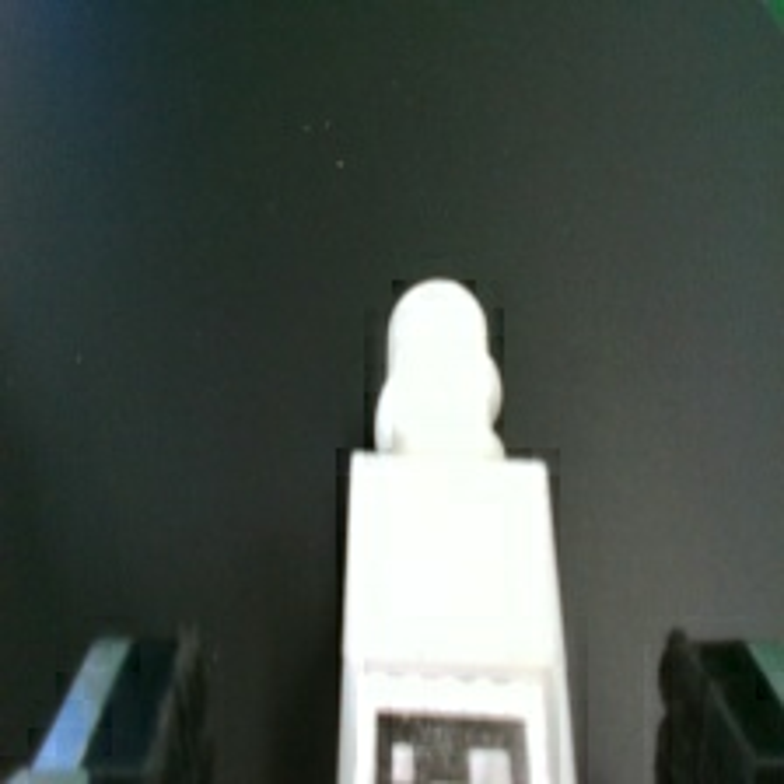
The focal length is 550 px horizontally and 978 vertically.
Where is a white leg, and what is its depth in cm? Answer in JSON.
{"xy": [453, 579], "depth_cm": 7.8}
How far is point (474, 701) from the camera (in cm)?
7.3
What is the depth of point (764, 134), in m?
0.161
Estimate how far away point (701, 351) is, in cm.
13.4
